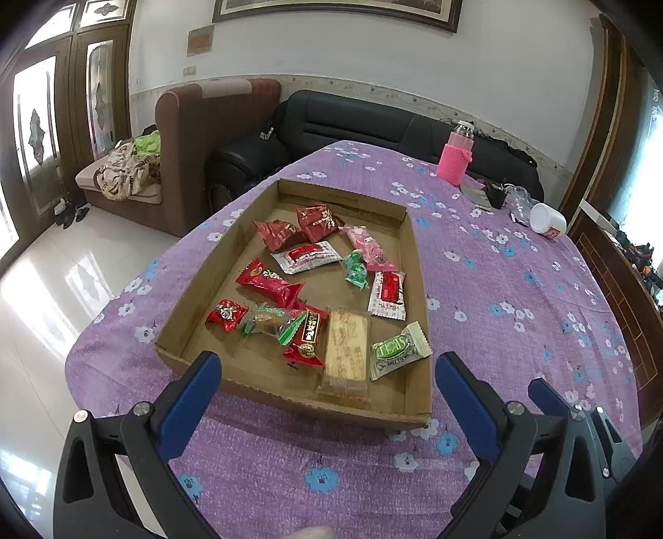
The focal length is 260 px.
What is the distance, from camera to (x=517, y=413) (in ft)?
0.19

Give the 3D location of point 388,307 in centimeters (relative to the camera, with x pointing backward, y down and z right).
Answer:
(-25.3, 2.8, 6.1)

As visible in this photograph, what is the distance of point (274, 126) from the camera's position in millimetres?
1461

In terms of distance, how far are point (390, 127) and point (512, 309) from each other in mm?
1416

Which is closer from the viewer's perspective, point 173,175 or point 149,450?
point 149,450

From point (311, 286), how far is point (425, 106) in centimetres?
171.7

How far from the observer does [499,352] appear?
240 mm

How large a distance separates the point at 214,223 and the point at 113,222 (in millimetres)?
1972

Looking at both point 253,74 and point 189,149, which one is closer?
point 189,149

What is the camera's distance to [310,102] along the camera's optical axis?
4.460ft

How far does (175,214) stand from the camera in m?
1.25

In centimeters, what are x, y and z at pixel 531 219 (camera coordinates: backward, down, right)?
(-53.5, -16.7, 57.0)

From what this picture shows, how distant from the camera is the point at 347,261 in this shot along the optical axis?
28.7cm

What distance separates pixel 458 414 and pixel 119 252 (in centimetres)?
186.7

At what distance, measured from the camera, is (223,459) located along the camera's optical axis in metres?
0.13

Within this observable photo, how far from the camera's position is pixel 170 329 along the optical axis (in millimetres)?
168

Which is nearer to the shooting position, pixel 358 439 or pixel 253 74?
pixel 358 439

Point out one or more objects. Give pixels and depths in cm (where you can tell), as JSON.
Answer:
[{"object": "clear-wrapped biscuit bar", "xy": [346, 353]}, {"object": "small green candy", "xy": [355, 270], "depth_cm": 26.5}, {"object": "green-and-white packet", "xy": [396, 350], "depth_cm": 19.4}, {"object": "shallow cardboard tray", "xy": [408, 398], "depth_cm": 18.5}]
